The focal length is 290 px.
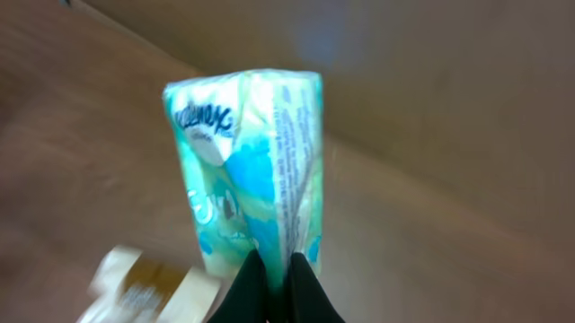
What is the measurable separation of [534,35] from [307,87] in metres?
0.33

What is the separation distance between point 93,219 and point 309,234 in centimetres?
42.4

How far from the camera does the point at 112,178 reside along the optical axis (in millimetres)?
444

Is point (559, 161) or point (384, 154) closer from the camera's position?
point (559, 161)

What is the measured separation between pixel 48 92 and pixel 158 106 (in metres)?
0.19

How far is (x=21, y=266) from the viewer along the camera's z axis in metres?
0.37

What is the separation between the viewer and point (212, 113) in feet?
0.25

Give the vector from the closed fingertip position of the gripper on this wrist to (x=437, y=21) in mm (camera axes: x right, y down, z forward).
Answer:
(169, -189, 226)

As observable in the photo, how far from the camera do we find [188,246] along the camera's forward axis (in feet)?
1.34

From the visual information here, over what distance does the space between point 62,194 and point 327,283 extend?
405mm

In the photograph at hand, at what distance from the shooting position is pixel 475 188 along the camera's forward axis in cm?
49.0

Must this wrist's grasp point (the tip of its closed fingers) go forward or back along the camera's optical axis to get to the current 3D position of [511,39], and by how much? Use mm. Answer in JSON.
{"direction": "forward", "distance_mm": 205}

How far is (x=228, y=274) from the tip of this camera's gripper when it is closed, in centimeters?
2.3

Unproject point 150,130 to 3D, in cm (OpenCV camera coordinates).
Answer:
(-22.8, -5.0, 49.4)

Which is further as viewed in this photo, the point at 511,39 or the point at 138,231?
the point at 138,231

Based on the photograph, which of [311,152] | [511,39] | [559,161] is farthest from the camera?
[559,161]

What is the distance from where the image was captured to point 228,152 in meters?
0.07

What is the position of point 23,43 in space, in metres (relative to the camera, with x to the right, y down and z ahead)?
(-0.501, -0.224, 0.555)

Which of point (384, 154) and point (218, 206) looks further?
point (384, 154)

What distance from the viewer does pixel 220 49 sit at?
20.82 inches

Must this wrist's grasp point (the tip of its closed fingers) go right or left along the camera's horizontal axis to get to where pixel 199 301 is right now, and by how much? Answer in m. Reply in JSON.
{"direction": "left", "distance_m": 0.100}

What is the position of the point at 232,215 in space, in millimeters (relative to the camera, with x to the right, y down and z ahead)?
(-17, 18, 93)

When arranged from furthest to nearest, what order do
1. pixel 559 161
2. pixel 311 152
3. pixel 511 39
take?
1. pixel 559 161
2. pixel 511 39
3. pixel 311 152

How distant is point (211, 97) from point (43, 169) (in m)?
0.50

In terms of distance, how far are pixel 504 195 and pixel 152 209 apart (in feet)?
1.82

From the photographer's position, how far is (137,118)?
50.2 cm

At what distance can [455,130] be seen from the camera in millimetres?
419
